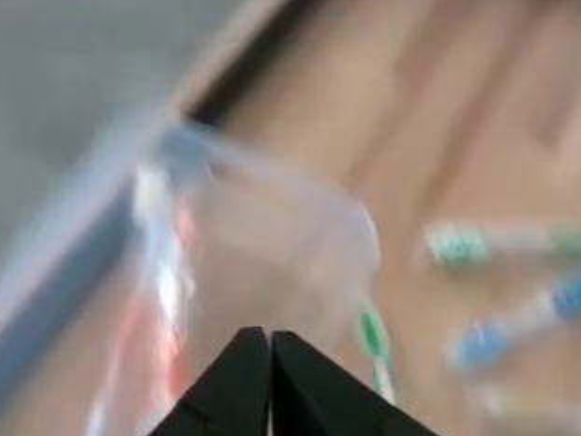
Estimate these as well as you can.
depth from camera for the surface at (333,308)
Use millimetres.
338 mm

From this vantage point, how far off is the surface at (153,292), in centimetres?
30.1 cm

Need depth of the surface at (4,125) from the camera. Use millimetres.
1483 mm

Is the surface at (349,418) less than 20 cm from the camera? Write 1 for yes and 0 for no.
1

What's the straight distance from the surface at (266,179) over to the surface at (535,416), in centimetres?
18.1 cm

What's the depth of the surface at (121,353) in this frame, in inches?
11.7 in

